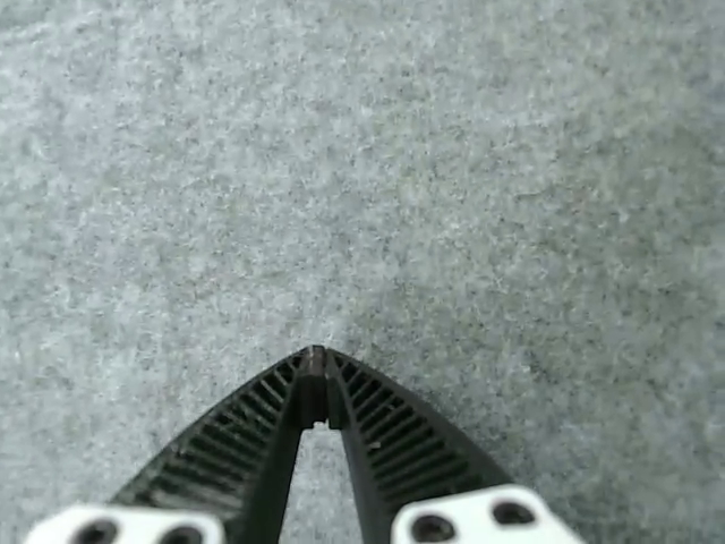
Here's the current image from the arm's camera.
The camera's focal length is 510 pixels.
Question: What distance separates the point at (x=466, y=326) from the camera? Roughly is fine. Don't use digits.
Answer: thirteen centimetres

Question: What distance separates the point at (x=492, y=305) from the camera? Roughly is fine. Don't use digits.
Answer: thirteen centimetres

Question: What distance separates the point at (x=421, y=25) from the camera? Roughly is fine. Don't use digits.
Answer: fourteen centimetres

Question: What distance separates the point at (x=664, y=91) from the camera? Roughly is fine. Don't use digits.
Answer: thirteen centimetres

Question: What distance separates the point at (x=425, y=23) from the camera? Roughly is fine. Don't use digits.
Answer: fourteen centimetres

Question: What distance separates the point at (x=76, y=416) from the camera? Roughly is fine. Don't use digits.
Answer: fifteen centimetres

